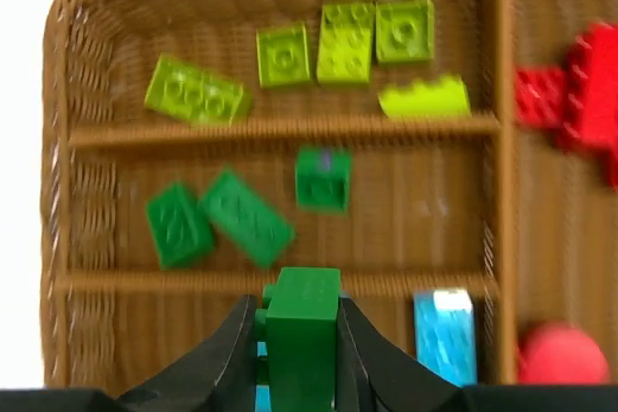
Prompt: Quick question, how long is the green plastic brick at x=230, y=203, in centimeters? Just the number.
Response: 6.5

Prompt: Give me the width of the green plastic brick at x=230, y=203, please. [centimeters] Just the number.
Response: 3.2

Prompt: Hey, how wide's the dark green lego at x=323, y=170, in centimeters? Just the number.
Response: 3.2

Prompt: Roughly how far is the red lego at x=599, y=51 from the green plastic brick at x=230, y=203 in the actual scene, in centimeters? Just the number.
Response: 22.7

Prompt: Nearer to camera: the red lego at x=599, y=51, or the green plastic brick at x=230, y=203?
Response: red lego

